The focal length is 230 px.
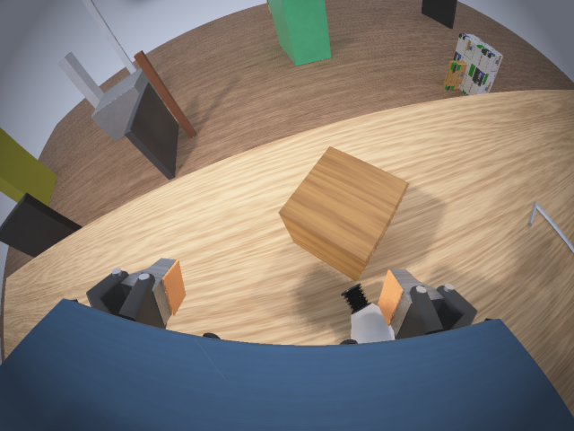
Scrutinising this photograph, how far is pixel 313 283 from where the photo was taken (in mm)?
148

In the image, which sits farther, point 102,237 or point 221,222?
point 102,237

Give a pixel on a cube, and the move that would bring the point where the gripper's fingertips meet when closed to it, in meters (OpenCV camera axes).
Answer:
[343, 210], offset (0.029, -0.034, 0.011)

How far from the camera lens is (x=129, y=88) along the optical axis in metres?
1.32

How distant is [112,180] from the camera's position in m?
1.41

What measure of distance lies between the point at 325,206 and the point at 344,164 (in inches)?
1.10

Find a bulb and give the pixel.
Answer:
(366, 318)

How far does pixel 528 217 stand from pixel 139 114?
1391 mm

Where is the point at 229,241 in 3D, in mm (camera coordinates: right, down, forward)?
(-44, 20, 173)

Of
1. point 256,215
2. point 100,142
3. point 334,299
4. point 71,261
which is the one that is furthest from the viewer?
point 100,142

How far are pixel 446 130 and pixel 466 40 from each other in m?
1.55

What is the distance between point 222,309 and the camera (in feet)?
0.50

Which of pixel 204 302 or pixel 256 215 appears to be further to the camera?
pixel 256 215

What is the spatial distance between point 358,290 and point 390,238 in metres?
0.05

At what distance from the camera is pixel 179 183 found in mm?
211

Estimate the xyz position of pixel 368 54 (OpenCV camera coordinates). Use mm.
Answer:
(644, -1278, 1464)

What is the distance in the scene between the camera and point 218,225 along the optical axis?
18.1cm

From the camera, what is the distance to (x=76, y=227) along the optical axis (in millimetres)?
884

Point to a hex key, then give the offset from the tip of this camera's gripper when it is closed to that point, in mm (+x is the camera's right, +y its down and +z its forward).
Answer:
(549, 221), offset (243, -27, 14)

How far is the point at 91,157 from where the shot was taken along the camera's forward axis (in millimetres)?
1698
